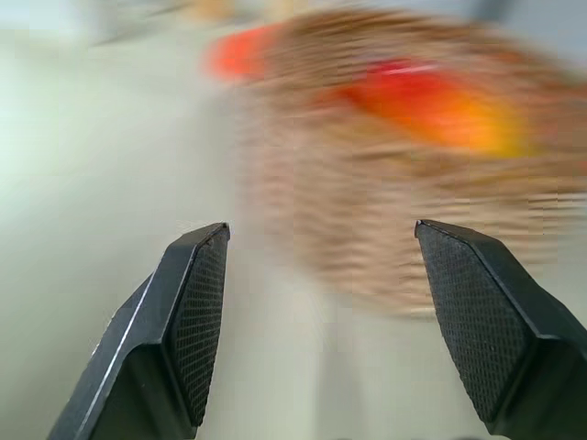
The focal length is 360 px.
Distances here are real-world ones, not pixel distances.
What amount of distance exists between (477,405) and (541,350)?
21 mm

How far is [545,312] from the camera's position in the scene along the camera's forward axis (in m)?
0.06

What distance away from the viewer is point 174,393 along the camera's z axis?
2.45 inches

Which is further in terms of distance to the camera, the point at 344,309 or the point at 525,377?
the point at 344,309

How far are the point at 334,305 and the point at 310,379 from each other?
0.04m

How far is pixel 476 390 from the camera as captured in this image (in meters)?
0.07

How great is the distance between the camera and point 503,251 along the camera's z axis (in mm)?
72

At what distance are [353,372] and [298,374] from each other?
0.98 inches

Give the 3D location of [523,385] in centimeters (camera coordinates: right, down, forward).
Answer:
(4.0, 2.8, 6.1)

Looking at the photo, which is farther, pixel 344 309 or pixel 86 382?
pixel 344 309

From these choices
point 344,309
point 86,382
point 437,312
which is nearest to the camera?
point 86,382

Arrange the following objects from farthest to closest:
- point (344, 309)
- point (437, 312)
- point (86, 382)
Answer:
point (344, 309) → point (437, 312) → point (86, 382)

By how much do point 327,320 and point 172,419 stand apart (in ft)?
0.41

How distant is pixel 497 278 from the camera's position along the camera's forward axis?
66mm

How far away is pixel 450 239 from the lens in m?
0.08

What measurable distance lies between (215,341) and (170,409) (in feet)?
0.07

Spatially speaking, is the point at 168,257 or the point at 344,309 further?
the point at 344,309

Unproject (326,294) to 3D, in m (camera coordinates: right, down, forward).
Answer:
(0.020, 0.039, 0.188)

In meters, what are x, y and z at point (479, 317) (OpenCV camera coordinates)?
(0.037, 0.019, 0.070)

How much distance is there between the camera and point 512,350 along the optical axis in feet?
0.20

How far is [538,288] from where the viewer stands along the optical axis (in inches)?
2.53

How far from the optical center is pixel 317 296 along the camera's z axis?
0.614 ft
